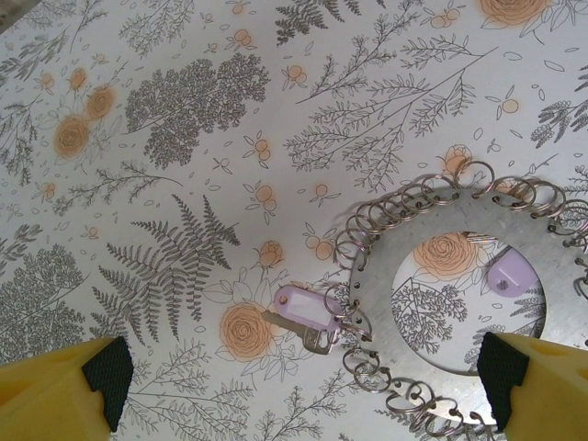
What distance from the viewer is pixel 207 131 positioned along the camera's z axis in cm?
28.5

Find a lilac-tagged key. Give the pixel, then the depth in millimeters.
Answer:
[307, 313], 242 millimeters

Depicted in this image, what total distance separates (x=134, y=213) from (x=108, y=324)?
0.302 ft

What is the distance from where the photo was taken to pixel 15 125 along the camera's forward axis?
1.129ft

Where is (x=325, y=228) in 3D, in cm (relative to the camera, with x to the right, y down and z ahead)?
(2.0, 0.5, 24.9)

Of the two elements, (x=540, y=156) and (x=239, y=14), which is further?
(x=239, y=14)

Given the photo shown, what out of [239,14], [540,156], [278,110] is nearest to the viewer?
[540,156]

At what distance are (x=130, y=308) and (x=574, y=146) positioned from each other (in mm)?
329

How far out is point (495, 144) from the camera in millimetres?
226

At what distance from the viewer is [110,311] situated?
0.945ft

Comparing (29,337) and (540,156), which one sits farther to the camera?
(29,337)

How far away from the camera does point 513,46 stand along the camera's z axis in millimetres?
231

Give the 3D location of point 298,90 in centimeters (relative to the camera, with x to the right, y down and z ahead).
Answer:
(0.1, -9.8, 26.8)

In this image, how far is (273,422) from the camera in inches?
9.52

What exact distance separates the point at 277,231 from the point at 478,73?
0.563ft

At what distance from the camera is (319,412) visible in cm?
23.5

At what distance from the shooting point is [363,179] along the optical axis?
9.69 inches

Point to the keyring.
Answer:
(374, 286)

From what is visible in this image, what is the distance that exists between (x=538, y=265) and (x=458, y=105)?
0.366ft
